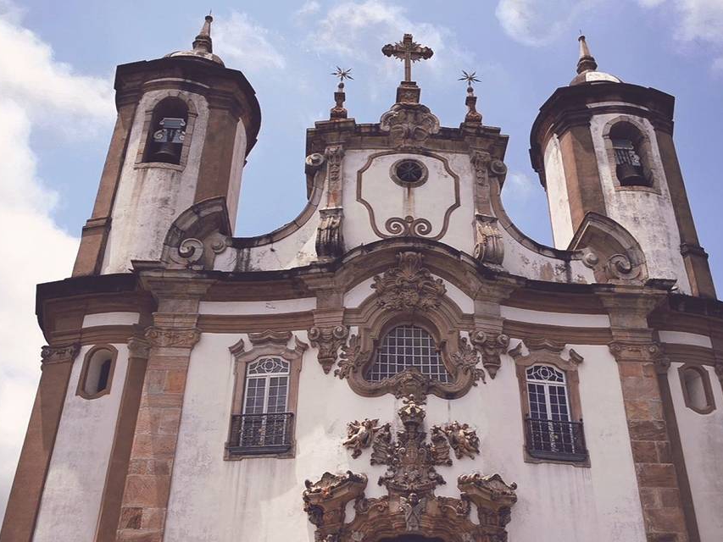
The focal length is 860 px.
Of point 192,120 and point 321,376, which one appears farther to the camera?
point 192,120

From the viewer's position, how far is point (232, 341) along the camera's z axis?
14.7 meters

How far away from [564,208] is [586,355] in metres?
5.02

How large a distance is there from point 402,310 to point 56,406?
19.9 ft

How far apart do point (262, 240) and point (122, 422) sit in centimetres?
414

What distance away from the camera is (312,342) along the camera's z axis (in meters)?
14.5

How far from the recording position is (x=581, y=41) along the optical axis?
22.8 metres

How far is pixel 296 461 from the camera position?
1332cm

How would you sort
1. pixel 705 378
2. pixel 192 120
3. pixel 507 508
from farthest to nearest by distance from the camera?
pixel 192 120
pixel 705 378
pixel 507 508

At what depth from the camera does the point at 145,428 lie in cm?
1367

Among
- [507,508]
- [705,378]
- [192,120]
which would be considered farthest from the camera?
[192,120]

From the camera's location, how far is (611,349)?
48.5ft

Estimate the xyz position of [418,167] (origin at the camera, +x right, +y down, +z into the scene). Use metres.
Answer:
(1.11, -2.04, 16.88)

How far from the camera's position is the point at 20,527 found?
44.1 ft

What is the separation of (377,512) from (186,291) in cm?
517

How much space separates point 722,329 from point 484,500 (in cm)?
645

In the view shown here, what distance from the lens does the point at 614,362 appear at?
14.7m

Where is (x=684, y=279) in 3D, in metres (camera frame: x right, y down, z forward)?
(6.42, 0.16, 17.08)

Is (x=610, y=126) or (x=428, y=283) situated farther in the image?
(x=610, y=126)

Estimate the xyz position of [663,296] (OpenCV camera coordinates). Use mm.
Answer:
(5289, 453, 15055)

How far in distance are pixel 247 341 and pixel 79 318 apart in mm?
3265

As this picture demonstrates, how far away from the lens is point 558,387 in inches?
570
